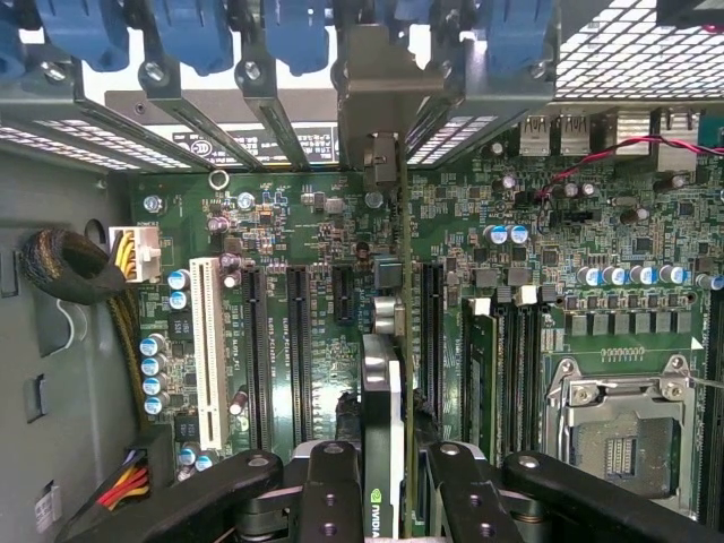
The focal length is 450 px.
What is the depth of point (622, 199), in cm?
21.0
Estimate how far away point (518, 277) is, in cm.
20.9
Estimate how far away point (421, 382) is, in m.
0.211
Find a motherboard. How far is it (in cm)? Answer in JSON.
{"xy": [561, 310], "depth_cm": 21.3}
